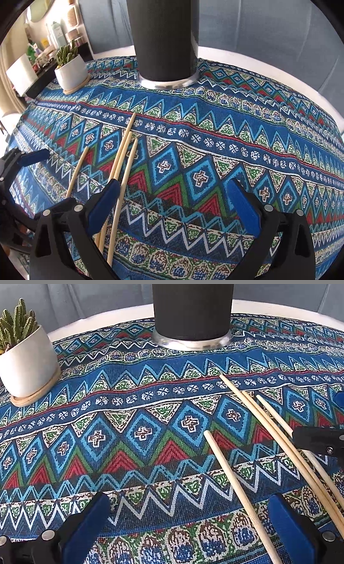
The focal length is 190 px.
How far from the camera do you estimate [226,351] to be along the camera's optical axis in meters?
0.227

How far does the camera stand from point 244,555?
87 millimetres

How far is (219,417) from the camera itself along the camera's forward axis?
154mm

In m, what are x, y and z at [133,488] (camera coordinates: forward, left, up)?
(0.120, 0.025, -0.041)

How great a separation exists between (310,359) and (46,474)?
345 mm

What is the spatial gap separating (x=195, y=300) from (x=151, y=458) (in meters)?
0.177

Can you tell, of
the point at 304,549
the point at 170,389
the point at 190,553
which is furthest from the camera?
the point at 170,389

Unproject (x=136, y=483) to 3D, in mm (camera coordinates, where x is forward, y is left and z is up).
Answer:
(122, 24, -38)

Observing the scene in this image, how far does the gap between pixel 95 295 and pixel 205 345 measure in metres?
0.307

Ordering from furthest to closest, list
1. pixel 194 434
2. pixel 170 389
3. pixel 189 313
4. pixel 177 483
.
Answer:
1. pixel 189 313
2. pixel 170 389
3. pixel 194 434
4. pixel 177 483

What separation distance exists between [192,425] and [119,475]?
66 millimetres

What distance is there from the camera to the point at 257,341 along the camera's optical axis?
24.4 centimetres

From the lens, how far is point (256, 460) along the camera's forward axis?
127 mm

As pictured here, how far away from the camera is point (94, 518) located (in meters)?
0.088

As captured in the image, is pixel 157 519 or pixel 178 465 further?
pixel 178 465

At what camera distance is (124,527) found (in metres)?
0.103

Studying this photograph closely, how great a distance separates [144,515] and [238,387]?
14.2cm

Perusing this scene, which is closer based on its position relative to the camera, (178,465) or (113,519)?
(113,519)

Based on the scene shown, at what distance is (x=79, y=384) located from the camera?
0.667 ft

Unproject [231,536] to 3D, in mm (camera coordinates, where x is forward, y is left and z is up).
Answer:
(96, -34, -65)

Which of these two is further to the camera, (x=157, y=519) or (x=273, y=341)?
(x=273, y=341)

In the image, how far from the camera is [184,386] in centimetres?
18.4

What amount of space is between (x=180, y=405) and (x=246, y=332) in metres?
0.188
